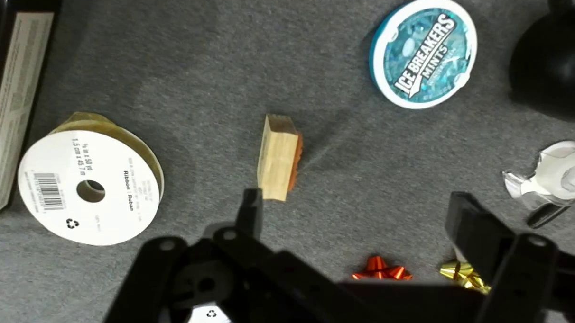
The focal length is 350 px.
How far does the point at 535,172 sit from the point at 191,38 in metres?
0.32

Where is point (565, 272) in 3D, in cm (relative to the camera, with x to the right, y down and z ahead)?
(8.8, 3.5, 10.8)

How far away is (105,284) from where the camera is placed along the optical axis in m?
0.33

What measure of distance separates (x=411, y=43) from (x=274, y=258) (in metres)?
0.21

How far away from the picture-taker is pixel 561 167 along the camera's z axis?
0.30m

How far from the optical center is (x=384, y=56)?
24.9 cm

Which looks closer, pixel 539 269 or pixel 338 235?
pixel 539 269

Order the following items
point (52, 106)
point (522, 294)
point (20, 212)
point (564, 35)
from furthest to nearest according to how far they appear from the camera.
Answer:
1. point (20, 212)
2. point (52, 106)
3. point (564, 35)
4. point (522, 294)

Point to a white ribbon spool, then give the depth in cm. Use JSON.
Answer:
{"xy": [92, 187], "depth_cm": 27.5}

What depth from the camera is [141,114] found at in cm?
26.8

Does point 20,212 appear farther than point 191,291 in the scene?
Yes

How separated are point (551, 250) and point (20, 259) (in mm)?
378

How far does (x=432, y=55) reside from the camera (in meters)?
0.25

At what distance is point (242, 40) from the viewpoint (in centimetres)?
25.3

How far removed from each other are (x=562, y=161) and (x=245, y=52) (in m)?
0.29

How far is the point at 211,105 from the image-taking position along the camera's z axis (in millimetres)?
270

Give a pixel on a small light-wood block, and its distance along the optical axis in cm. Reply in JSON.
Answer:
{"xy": [277, 159], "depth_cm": 23.8}

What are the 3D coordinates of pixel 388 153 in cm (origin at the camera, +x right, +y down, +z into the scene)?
(8.8, -0.7, 30.1)

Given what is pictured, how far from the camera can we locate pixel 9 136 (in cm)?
23.7
